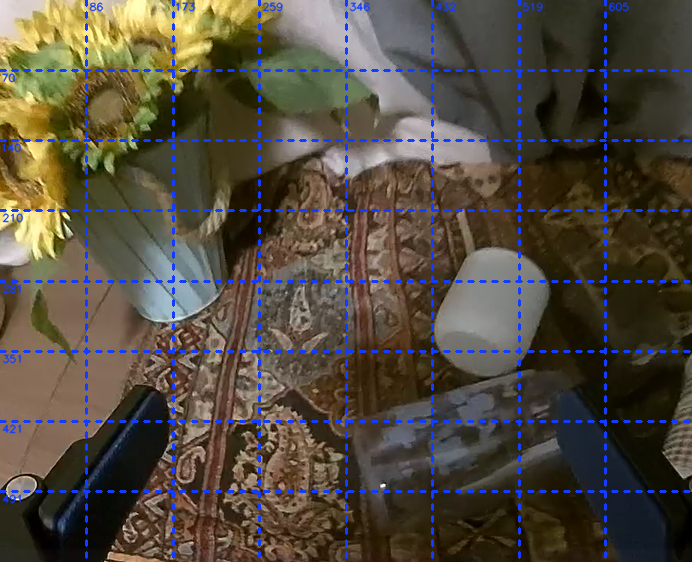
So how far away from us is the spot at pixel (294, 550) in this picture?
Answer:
Roughly 239 mm
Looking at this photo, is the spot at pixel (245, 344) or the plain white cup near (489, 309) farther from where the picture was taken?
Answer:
The spot at pixel (245, 344)
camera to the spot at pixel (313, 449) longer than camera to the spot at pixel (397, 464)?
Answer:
Yes
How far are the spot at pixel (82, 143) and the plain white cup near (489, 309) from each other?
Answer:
Roughly 254 mm
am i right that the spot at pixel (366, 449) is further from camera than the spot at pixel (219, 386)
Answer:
No
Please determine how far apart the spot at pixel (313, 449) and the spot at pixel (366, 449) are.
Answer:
Roughly 85 mm
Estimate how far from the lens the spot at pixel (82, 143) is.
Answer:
Roughly 208 mm
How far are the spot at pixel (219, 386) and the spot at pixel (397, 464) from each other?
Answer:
Roughly 175 mm
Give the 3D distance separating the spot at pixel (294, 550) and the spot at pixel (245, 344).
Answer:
Roughly 171 mm
